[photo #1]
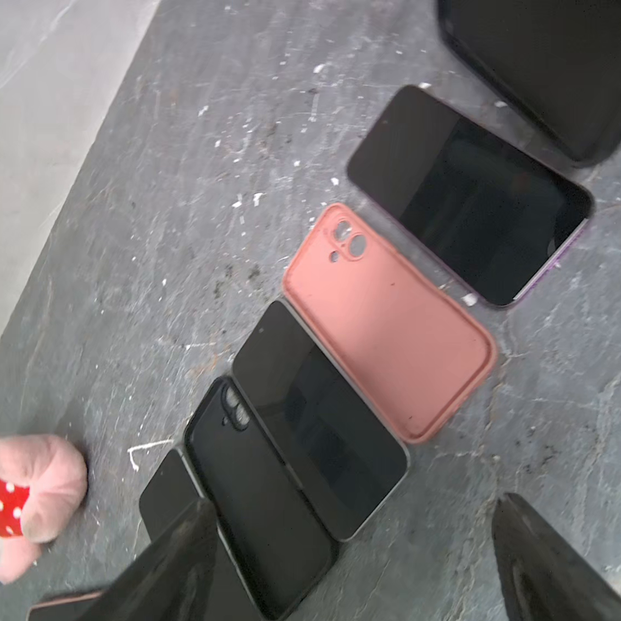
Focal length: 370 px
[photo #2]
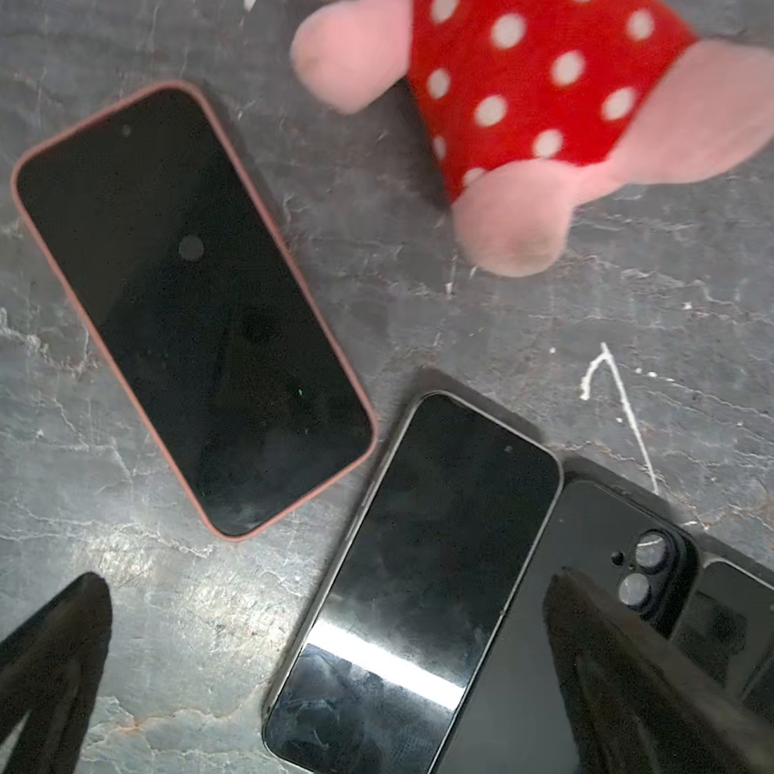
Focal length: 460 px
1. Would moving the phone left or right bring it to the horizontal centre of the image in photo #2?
right
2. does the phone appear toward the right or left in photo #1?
right
